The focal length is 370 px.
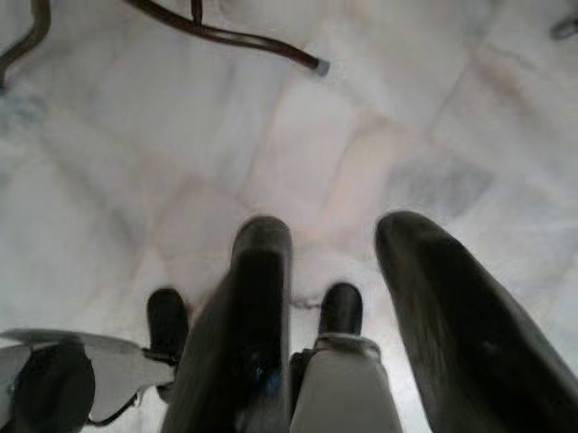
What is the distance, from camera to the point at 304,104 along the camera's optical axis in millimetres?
677

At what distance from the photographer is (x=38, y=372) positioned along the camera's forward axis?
299mm

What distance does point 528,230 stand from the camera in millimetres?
641

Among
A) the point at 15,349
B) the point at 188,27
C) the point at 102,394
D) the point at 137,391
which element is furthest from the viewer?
the point at 188,27

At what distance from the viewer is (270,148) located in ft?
2.221

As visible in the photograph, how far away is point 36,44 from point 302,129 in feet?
1.530

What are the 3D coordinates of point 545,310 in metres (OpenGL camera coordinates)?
(0.444, -0.172, -0.631)

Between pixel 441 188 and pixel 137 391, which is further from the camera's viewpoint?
pixel 441 188

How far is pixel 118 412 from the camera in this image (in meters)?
0.399

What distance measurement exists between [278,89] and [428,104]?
277 millimetres

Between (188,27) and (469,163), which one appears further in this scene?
(469,163)

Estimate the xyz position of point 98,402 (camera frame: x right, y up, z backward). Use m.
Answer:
(-0.195, -0.194, -0.368)

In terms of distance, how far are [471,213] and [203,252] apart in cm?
49.0

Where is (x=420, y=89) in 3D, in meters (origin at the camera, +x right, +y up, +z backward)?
(0.238, 0.224, -0.667)

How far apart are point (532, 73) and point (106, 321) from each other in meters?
0.905

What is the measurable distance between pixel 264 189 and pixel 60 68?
503 mm

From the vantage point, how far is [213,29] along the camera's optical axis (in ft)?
1.820

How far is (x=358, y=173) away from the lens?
0.665 meters

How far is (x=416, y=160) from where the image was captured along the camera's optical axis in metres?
0.660

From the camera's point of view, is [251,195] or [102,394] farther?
[251,195]

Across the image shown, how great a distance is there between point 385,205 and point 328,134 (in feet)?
0.542

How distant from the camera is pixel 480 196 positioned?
2.133ft

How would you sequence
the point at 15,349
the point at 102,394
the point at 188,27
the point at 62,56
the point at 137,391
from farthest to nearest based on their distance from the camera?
the point at 62,56
the point at 188,27
the point at 137,391
the point at 102,394
the point at 15,349
